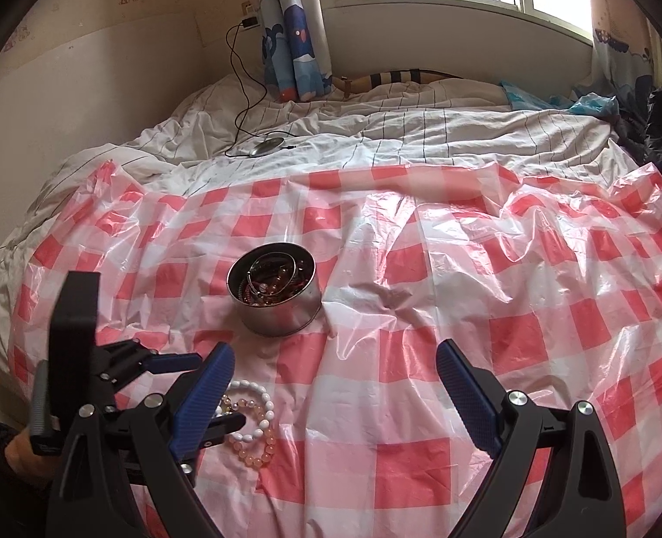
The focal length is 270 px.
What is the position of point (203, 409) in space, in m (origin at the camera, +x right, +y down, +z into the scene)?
(-0.045, 0.049, 0.078)

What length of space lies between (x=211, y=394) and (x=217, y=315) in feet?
0.741

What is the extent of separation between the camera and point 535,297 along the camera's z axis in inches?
8.49

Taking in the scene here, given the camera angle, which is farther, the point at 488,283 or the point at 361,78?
the point at 361,78

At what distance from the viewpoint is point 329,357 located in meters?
0.220

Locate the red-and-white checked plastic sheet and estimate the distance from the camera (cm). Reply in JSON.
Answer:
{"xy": [487, 285], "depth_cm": 24.0}

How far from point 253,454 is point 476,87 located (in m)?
1.083

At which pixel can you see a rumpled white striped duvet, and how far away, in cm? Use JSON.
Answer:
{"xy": [422, 132], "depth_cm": 57.2}

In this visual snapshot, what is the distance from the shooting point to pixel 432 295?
256mm

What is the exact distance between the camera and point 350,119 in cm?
67.9

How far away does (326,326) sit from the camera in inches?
10.33

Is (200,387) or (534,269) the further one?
(534,269)

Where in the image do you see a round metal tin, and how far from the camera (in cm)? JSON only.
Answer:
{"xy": [280, 316], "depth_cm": 25.2}

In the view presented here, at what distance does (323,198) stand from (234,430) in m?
0.356

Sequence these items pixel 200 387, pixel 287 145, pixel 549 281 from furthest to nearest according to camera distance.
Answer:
1. pixel 287 145
2. pixel 549 281
3. pixel 200 387

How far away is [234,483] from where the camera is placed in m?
0.160

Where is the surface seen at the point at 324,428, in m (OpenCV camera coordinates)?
(-0.006, 0.123, 0.182)

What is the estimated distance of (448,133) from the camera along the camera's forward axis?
0.539m

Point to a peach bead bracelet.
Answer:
(258, 456)

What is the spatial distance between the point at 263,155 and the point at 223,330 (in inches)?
19.50

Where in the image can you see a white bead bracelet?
(264, 401)

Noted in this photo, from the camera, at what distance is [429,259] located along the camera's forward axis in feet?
0.938

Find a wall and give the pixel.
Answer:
(94, 89)
